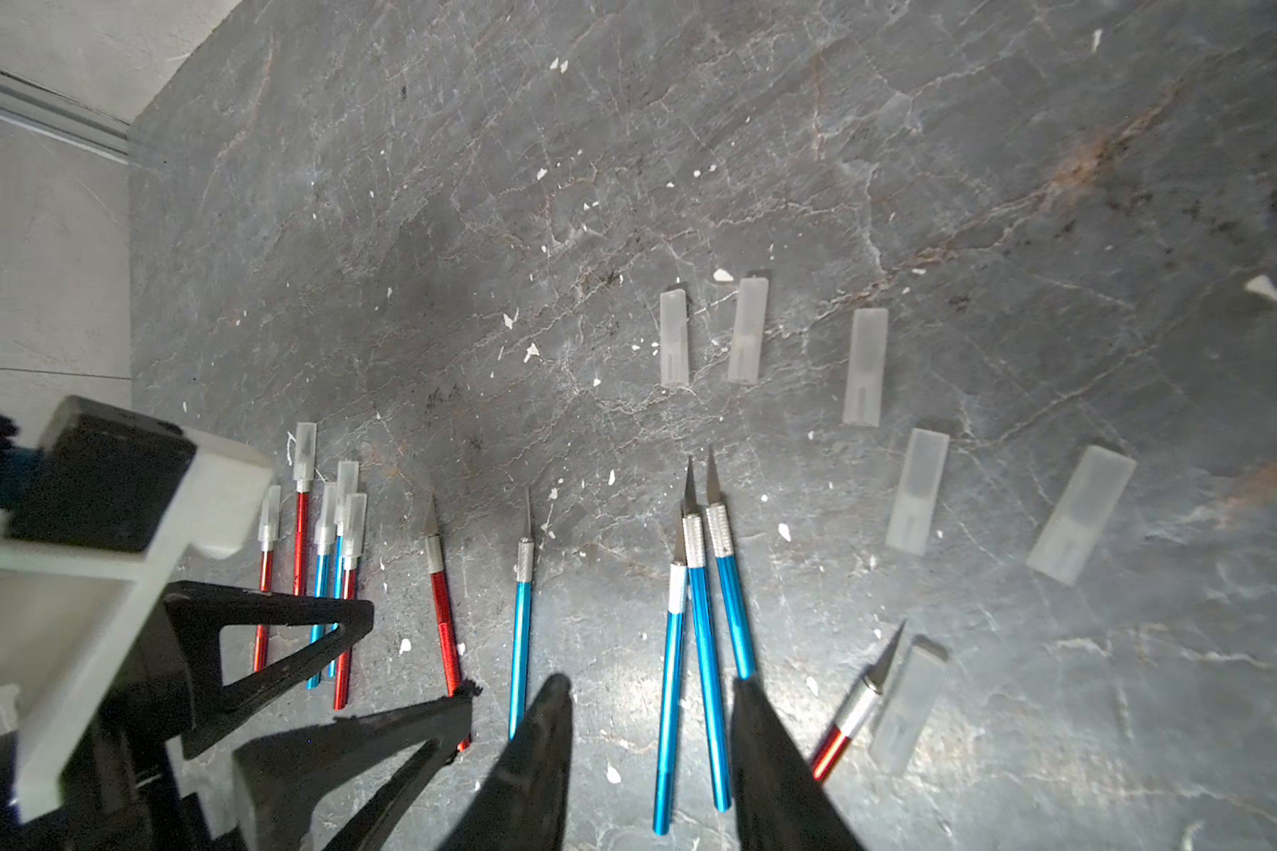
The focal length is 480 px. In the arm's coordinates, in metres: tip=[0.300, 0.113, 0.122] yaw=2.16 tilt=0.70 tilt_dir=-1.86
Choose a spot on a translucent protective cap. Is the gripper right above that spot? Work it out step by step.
Translucent protective cap: at (872, 317)
Spot straight below the gripper: (788, 575)
Error right in the picture ≈ 0.033 m
Error up in the picture ≈ 0.093 m
Picture right, in the arm's axes = (cos(yaw), sin(yaw)) = (cos(2.16), sin(2.16)) = (-0.556, 0.831)
Picture up, in the arm's axes = (-sin(yaw), cos(yaw)) = (-0.831, -0.556)
Move = error right × picture right + error up × picture up = 0.033 × (-0.556, 0.831) + 0.093 × (-0.831, -0.556) = (-0.096, -0.024) m
Target = tip + move = (0.300, 0.113) + (-0.096, -0.024) = (0.204, 0.089) m
Length of the move = √((-0.096)² + (-0.024)²) = 0.099 m
Lined up (within 0.02 m)? 0.099 ≥ 0.02, so no
